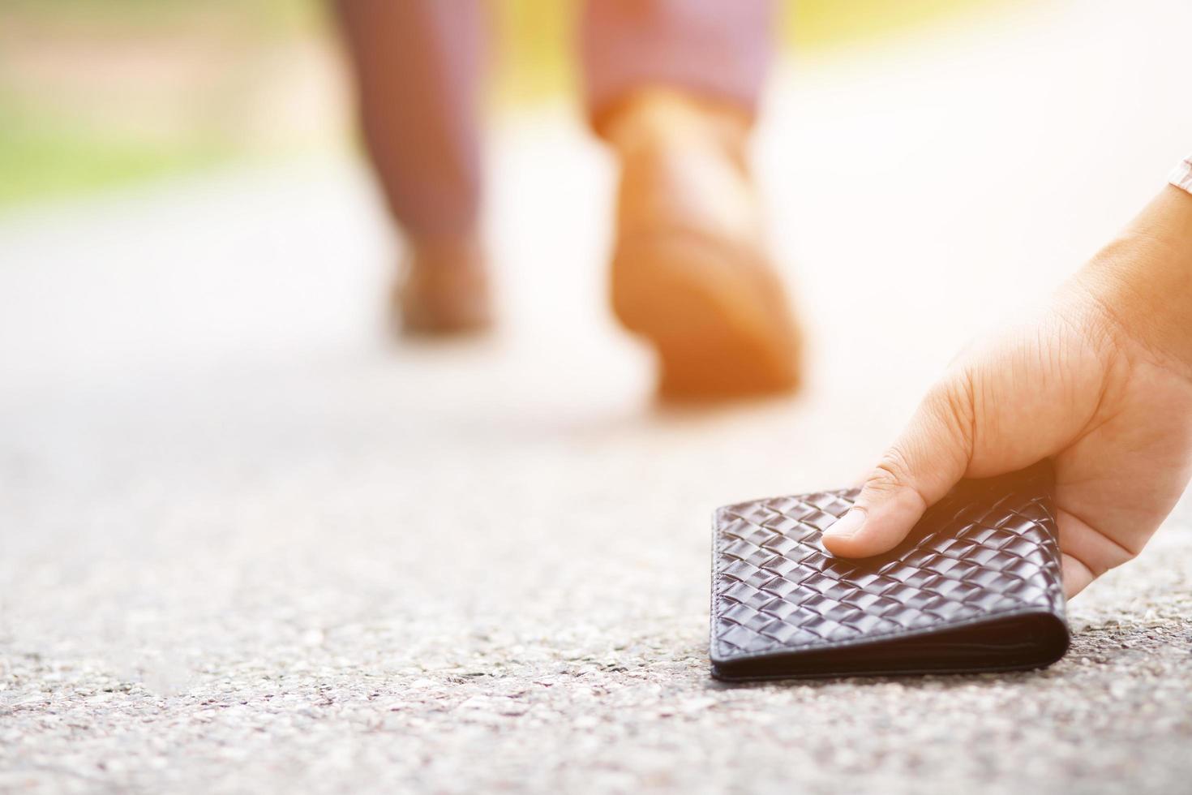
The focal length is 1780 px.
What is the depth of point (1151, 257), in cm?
58.4
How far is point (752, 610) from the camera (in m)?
0.571
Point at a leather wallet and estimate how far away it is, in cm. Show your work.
Pixel: (892, 594)
Endpoints: (713, 604), (1056, 572)
Size in the image = √((1056 − 713)² + (604 − 572)²) = 344 px
Real size ≈ 10.8 cm
Depth = focal length × real size / size in the image = 1780 × 10.8 / 344 = 55.9 cm
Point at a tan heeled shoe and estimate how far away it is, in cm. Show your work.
Pixel: (696, 251)
Endpoints: (653, 91), (735, 393)
Size in the image = √((735 − 653)² + (393 − 91)²) = 313 px
Real size ≈ 17.3 cm
Depth = focal length × real size / size in the image = 1780 × 17.3 / 313 = 98.4 cm
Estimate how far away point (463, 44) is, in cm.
136.4
